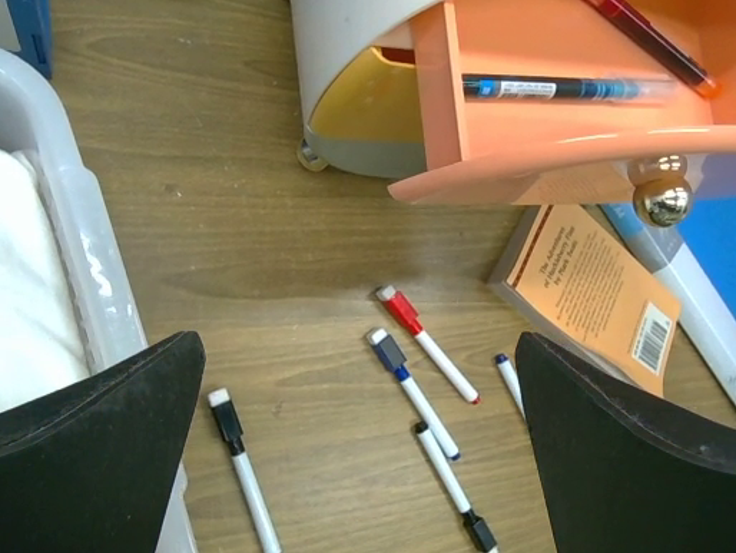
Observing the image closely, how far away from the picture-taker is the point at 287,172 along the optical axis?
1.263ft

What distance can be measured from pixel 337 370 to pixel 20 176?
0.217m

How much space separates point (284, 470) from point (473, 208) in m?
0.240

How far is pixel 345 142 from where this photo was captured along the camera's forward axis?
0.310m

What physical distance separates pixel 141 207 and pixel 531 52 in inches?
9.43

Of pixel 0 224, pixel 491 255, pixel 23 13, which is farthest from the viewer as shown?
pixel 491 255

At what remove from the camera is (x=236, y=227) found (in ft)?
1.201

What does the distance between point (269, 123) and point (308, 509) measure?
0.256 meters

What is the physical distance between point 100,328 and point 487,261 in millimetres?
295

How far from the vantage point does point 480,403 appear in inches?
16.65

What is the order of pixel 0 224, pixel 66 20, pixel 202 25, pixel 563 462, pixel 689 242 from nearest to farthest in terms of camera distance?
pixel 563 462 → pixel 0 224 → pixel 66 20 → pixel 202 25 → pixel 689 242

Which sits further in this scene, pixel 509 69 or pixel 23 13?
pixel 23 13

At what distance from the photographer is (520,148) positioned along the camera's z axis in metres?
0.185

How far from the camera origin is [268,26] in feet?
1.291

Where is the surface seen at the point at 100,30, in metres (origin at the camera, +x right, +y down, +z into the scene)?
(-0.165, -0.152, 0.348)

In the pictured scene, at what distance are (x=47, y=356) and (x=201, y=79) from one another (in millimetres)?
213

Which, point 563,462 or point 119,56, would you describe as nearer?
point 563,462

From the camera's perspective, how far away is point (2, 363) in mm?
220

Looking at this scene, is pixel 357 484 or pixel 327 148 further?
pixel 357 484

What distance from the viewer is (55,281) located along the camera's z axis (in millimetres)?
242

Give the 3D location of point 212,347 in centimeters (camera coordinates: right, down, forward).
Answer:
(-9.6, 4.4, 35.0)

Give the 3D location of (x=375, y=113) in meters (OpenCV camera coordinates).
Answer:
(0.004, -0.078, 0.270)

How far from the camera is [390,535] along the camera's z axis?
380 mm
